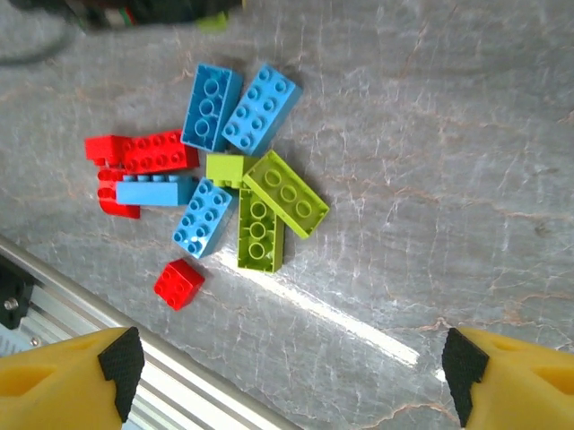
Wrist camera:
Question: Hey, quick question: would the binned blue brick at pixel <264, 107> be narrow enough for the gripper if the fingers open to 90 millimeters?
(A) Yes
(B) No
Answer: (A) Yes

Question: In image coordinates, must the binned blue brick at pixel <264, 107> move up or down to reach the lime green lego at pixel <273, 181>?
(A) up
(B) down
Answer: (B) down

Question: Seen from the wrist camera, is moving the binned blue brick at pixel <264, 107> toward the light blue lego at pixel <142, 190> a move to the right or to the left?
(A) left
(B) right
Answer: (A) left

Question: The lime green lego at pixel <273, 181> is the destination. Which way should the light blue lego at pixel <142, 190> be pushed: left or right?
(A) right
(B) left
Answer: (A) right

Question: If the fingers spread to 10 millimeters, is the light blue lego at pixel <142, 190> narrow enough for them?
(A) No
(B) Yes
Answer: (A) No

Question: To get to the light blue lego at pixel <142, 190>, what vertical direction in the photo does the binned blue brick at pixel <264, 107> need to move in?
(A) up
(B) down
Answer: (B) down

